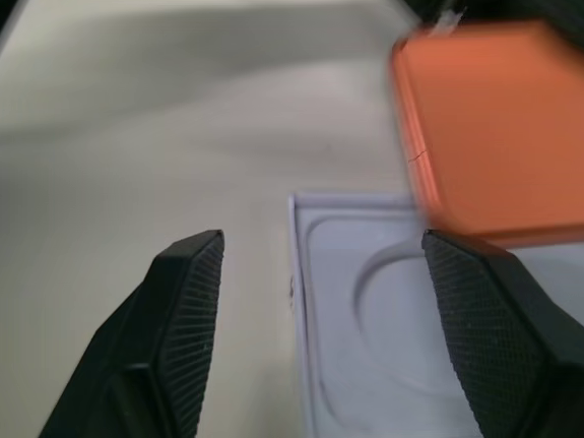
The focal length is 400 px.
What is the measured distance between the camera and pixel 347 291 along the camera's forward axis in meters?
0.162

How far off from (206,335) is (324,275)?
9.0 centimetres

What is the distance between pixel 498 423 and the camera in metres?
0.067

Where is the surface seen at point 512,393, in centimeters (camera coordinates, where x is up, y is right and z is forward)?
(-2.8, 3.5, 6.4)

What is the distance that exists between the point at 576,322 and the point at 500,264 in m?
0.015

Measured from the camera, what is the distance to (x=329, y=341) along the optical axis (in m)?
0.149

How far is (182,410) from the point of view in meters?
0.066

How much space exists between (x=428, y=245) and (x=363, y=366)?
0.064 meters

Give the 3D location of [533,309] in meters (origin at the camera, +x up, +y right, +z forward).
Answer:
(-0.014, 0.038, 0.063)

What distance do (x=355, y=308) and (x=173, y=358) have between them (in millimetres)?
105

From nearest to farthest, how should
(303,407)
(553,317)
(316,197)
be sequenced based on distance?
(553,317)
(303,407)
(316,197)

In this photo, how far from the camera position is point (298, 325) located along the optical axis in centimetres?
15.0

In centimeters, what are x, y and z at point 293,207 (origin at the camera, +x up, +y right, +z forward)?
(0.5, 0.0, 18.3)

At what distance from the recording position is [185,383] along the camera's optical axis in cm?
6.7

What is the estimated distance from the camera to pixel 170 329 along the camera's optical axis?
62 mm

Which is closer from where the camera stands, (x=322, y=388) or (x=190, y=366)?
(x=190, y=366)

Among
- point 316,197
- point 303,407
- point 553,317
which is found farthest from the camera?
point 316,197

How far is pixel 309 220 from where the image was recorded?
18.0 cm

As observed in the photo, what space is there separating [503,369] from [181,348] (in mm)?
53

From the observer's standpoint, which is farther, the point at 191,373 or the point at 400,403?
the point at 400,403

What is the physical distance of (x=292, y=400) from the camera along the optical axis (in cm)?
13.4
